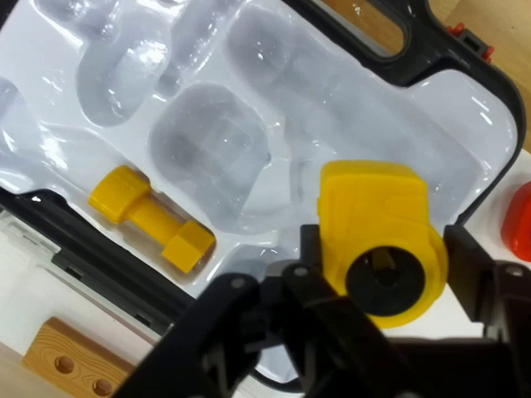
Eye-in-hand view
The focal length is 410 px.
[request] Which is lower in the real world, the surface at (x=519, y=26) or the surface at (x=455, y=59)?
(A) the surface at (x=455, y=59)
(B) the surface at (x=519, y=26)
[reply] B
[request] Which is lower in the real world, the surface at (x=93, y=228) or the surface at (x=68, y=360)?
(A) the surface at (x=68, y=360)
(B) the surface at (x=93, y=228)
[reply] A
